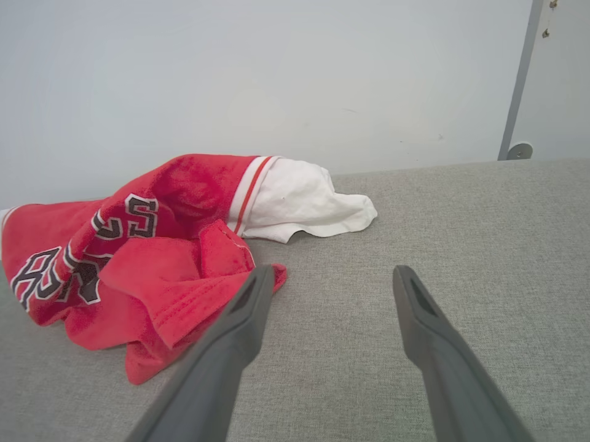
the spot at pixel x=297, y=108 z-depth: 49 cm
the spot at pixel x=470, y=364 camera distance: 6 cm
the spot at pixel x=292, y=80 range from camera: 46 cm
the spot at pixel x=471, y=401 distance to camera: 6 cm
the spot at pixel x=439, y=152 depth from viewpoint: 50 cm
farther from viewpoint the spot at pixel x=461, y=106 vs the spot at pixel x=370, y=188: the spot at pixel x=461, y=106
Distance (the spot at pixel x=370, y=188, the spot at pixel x=470, y=364): 29 cm
